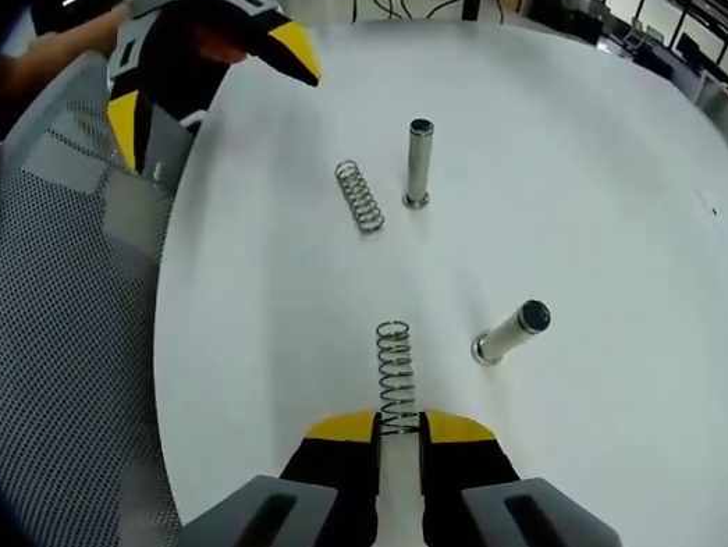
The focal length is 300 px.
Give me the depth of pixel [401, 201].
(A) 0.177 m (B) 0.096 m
(A)
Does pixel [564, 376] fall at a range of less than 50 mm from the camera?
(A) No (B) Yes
(A)
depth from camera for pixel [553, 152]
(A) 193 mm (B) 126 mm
(A)
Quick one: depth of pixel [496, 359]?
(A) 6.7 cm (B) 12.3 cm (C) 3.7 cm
(B)
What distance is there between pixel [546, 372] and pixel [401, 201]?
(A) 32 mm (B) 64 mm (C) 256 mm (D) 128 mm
(D)
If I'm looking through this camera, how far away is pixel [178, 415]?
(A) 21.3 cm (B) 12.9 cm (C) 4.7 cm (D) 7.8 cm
(B)
